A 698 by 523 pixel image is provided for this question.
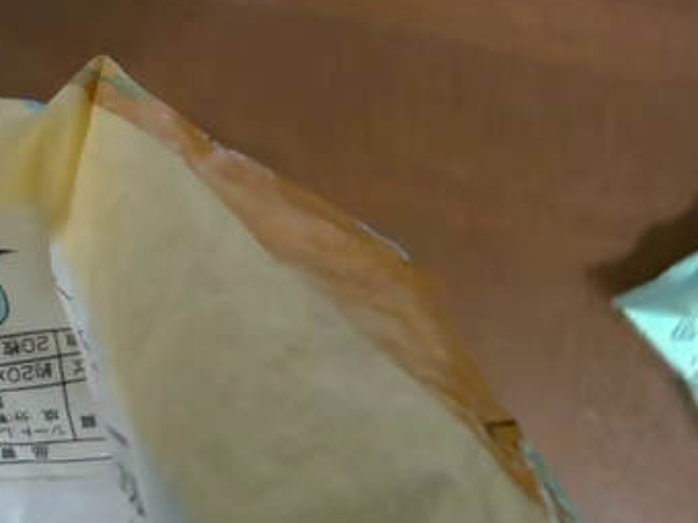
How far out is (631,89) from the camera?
35.5cm

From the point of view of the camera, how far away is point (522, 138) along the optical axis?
13.88 inches

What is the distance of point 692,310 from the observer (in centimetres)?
31.1

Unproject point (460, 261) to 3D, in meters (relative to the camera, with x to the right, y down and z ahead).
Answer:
(0.057, 0.000, 0.347)

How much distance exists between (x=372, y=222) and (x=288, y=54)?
0.334 ft

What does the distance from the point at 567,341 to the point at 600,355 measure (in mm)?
18

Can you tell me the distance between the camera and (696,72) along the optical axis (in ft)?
1.167

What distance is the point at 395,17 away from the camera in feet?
1.173

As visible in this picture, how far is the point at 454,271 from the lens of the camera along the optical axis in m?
0.347

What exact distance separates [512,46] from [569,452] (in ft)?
0.694

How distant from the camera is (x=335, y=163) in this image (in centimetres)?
35.1

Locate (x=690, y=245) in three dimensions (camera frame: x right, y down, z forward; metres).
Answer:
(0.173, -0.008, 0.348)

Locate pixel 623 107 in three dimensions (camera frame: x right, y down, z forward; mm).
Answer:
(142, -80, 354)

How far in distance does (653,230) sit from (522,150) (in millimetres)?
78

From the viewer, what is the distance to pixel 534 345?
1.128ft

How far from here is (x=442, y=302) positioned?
346mm

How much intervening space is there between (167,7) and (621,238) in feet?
0.887

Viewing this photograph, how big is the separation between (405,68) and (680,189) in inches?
6.08
